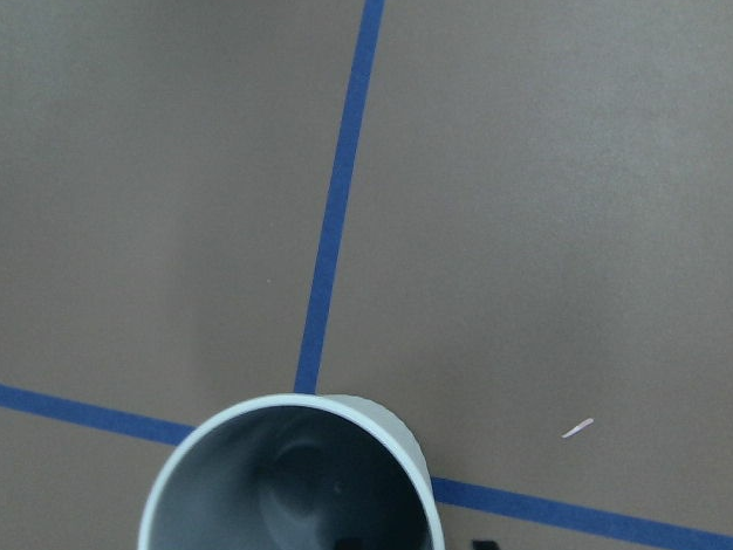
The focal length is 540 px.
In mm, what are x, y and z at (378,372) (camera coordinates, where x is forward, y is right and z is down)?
(246, 6, 45)

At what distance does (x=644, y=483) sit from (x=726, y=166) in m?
0.146

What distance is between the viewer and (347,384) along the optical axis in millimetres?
247

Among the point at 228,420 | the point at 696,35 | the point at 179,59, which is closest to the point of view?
the point at 228,420

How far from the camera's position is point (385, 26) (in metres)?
0.276

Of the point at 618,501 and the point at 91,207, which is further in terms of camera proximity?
the point at 91,207

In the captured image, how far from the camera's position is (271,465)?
9.19 inches

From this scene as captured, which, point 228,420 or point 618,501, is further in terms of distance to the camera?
point 618,501

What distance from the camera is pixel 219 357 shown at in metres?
0.256

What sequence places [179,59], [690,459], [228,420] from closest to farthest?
[228,420] < [690,459] < [179,59]

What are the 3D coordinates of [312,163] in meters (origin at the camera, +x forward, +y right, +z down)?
(0.268, -0.027, -0.055)

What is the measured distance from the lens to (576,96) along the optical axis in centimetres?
25.8

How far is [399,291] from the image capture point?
0.252m

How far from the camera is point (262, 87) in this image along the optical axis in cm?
27.9

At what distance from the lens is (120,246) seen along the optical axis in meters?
0.272

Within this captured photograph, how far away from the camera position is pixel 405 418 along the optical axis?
0.240 m

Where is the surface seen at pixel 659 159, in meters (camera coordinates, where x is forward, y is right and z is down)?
(0.248, 0.135, -0.053)

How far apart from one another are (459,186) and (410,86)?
0.190 ft

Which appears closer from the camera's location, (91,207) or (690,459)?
(690,459)

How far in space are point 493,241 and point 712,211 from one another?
9.8 cm

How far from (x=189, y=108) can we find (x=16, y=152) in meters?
0.097

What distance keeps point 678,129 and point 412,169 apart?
124mm

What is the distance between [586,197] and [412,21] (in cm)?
12.4
